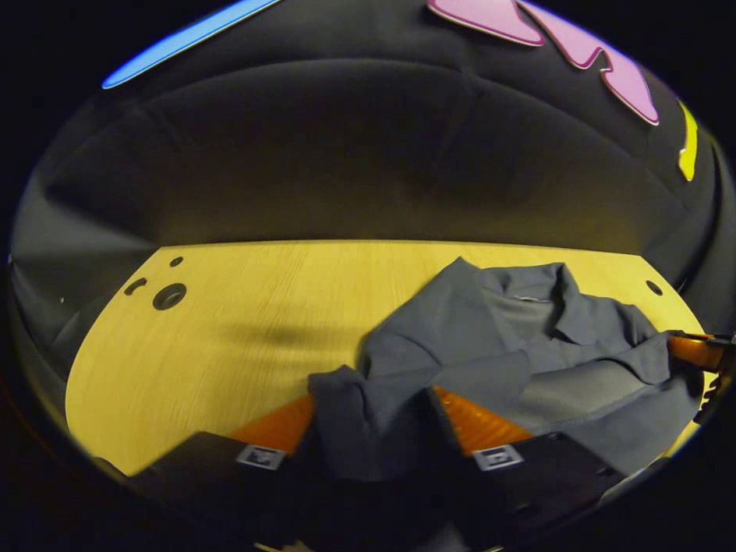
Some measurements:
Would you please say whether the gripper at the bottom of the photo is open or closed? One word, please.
Open

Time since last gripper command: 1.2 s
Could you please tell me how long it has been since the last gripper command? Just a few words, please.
1.2 seconds

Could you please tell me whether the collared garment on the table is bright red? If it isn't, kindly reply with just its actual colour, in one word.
Grey

Estimate depth: the yellow wooden table located at (x=233, y=339). (Unit: m)
About 0.201 m

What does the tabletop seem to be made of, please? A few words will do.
Light, yellowish wood

